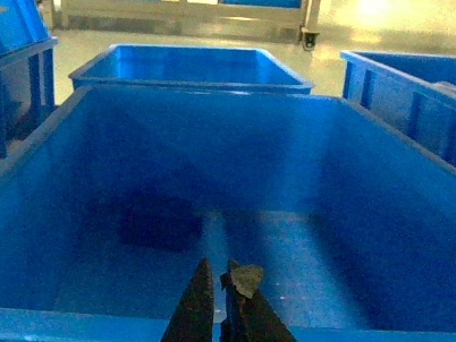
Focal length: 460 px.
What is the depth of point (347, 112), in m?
0.506
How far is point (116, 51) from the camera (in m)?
0.923
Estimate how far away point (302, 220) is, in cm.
56.8
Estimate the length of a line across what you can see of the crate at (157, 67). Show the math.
Real span: about 32.3 cm
Edges: (83, 66), (293, 70)
Apparent span = sqrt((293 - 83)^2 + (70 - 66)^2) = 210 px
